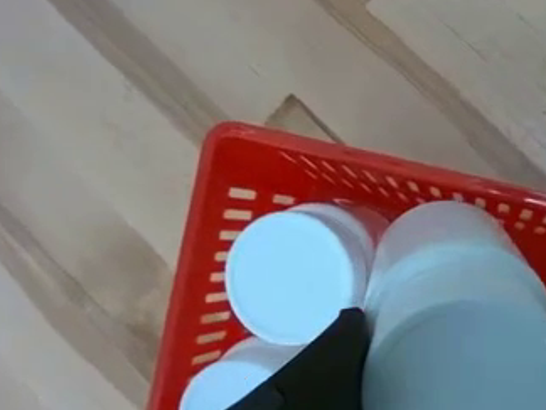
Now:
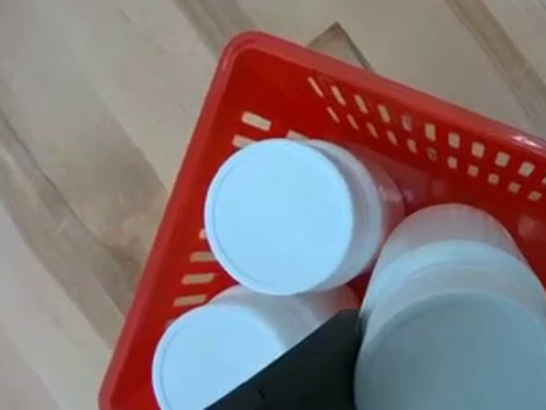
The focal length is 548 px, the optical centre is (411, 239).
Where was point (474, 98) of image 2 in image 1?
[422, 137]
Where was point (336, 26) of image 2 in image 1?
[291, 97]
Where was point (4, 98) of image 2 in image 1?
[19, 209]
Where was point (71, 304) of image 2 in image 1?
[103, 380]
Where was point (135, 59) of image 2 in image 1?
[124, 156]
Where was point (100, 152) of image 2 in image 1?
[107, 242]
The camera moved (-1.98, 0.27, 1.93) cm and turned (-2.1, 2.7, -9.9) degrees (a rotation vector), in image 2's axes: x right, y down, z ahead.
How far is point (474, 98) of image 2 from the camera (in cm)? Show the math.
In image 1: (422, 137)
Lens distortion: small
With the camera's turn undone = (422, 137) rotated by (2.1, -2.7, 9.9) degrees = (416, 117)
Parallax in x = 416 − 474 = -58 px
Pixels from centre = 416 − 411 = 5 px
Depth = (focal length × move right − pixels from centre × move ahead) ÷ parallax = (548 × (-1.98) − 5 × 1.93) ÷ (-58) = (-1085.04 − 9.65) ÷ (-58) = -1094.69 ÷ (-58) = 18.9 cm
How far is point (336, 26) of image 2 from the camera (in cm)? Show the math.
In image 1: (291, 97)
Lens distortion: small
With the camera's turn undone = (291, 97) rotated by (2.1, -2.7, 9.9) degrees = (291, 53)
Parallax in x = 291 − 336 = -45 px
Pixels from centre = 291 − 411 = -120 px
Depth = (focal length × move right − pixels from centre × move ahead) ÷ parallax = (548 × (-1.98) − (-120) × 1.93) ÷ (-45) = (-1085.04 − (-231.6)) ÷ (-45) = -853.44 ÷ (-45) = 19.0 cm
